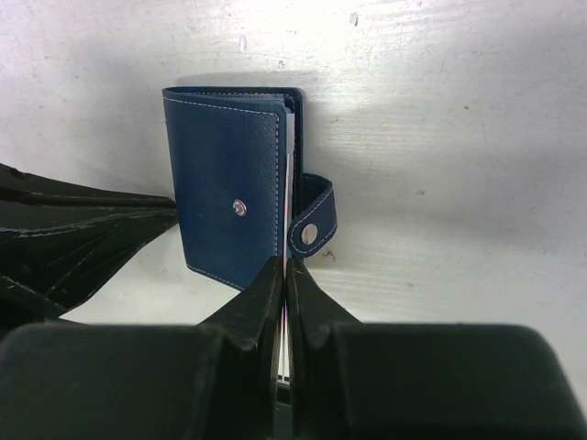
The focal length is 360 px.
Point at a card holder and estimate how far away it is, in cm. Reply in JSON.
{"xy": [227, 132], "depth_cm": 16.1}
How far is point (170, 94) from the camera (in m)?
0.17
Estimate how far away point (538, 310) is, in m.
0.17
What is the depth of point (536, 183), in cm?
15.0
